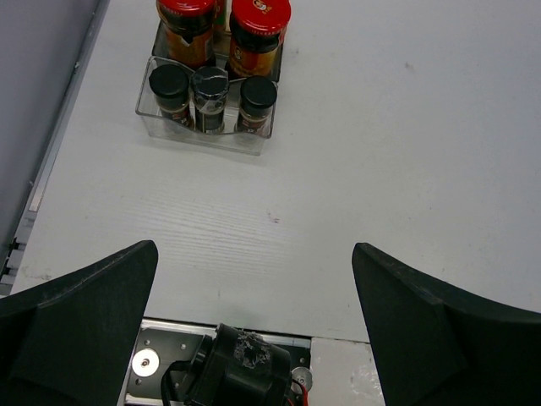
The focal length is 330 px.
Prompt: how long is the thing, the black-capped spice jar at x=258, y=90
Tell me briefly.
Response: It measures roughly 6.9 centimetres.

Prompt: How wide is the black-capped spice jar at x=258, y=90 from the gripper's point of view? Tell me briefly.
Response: Around 3.5 centimetres, I'd say.

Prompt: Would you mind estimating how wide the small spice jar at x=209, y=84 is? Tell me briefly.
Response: 3.5 centimetres, roughly.

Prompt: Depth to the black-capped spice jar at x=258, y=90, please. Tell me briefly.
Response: It's 34.9 centimetres away.

